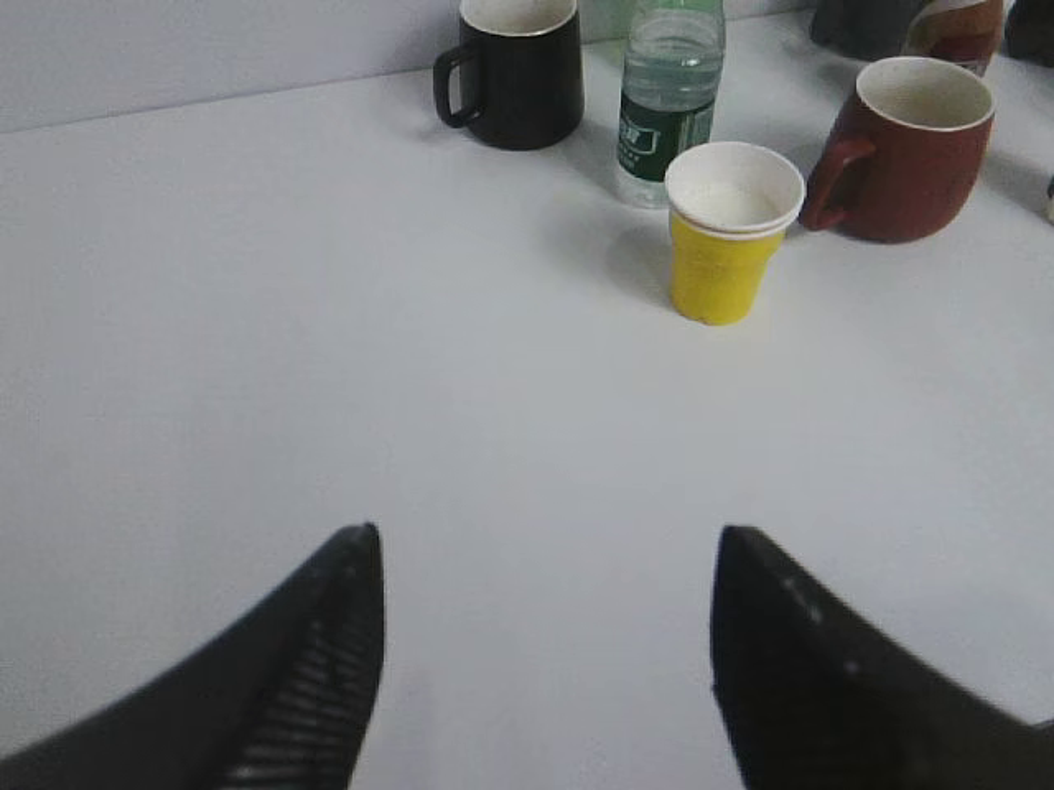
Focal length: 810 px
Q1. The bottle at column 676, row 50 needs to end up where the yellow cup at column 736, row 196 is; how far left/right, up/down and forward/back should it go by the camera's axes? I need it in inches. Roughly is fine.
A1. 1 in right, 3 in down, 1 in back

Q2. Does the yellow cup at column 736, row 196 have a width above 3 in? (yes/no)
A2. no

